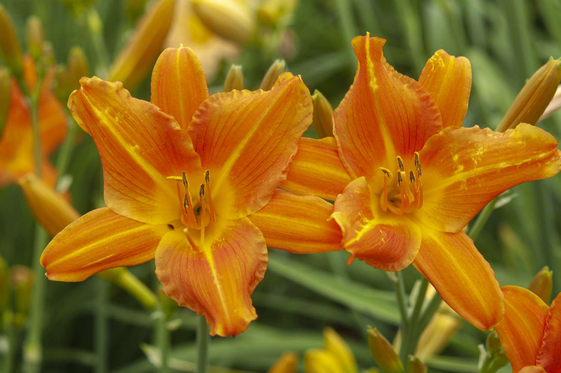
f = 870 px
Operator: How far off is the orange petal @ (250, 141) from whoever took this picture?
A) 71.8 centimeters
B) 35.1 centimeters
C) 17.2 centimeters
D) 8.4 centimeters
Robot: B
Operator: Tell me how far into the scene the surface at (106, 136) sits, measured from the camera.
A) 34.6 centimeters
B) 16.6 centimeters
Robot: A
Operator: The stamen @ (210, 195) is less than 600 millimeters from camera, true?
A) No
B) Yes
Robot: B
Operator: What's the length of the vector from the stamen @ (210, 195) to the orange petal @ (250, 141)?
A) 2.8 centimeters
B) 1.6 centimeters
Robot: A
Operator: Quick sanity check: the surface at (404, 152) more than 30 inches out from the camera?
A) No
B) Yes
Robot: A
